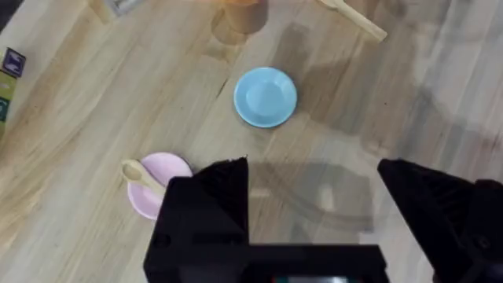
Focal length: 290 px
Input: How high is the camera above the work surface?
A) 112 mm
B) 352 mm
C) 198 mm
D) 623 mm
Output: B
